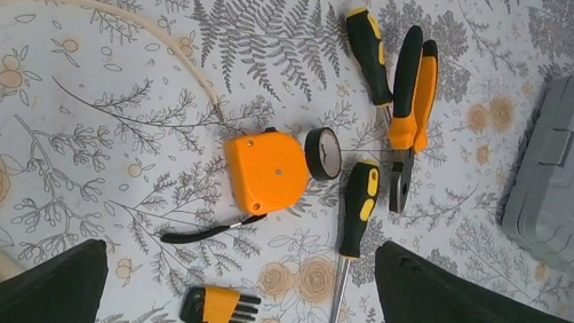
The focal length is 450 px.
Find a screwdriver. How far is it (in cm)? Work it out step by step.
Position in the image: (363, 187)
Edge pixels: (329, 320), (369, 160)
Apparent span = √((369 − 329)² + (320 − 160)²) = 165 px
True span ≈ 14.1 cm
Distance = focal length × true span ÷ apparent span = 450 × 14.1 ÷ 165 = 38.5 cm
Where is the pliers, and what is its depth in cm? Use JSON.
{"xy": [415, 77], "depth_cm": 37.4}
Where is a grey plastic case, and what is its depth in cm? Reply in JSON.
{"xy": [560, 197], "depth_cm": 46.9}
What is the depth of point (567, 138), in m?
0.472
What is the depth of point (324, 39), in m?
0.371
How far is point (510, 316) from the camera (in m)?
0.083
